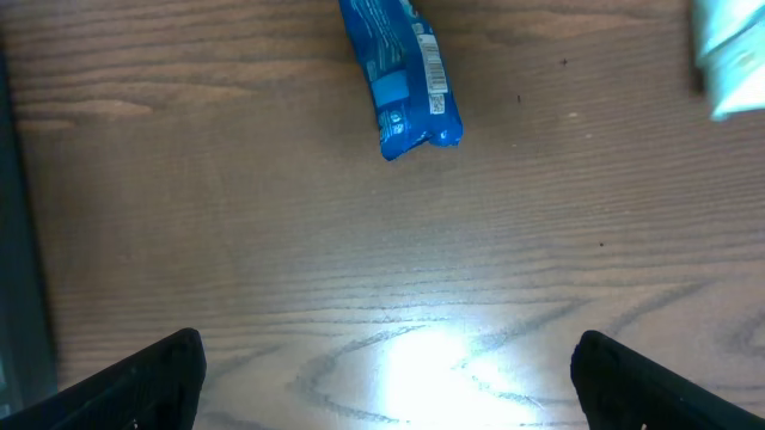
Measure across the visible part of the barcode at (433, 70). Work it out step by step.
Actual size ≈ 3.5 cm
Edge pixels: (427, 34), (438, 92)
Apparent size = √((438 - 427)² + (92 - 34)²) = 59 px
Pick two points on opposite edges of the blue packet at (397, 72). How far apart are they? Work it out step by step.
Actual size ≈ 4.6 cm
Edge pixels: (367, 81), (441, 60)
Apparent size = √((441 - 367)² + (81 - 60)²) = 77 px
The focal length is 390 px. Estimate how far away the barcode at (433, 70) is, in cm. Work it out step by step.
Distance from the camera = focal length · actual size / apparent size = 390 · 3.5 / 59 = 23.1 cm
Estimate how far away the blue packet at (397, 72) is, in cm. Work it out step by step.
Distance from the camera = focal length · actual size / apparent size = 390 · 4.6 / 77 = 23.3 cm
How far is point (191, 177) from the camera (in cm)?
27.8
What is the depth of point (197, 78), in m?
0.273
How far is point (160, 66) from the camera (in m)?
0.273
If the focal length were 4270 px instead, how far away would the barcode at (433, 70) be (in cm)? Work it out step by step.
Distance from the camera = focal length · actual size / apparent size = 4270 · 3.5 / 59 = 253.3 cm
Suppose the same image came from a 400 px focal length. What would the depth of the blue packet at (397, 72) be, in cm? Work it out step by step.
Distance from the camera = focal length · actual size / apparent size = 400 · 4.6 / 77 = 23.9 cm
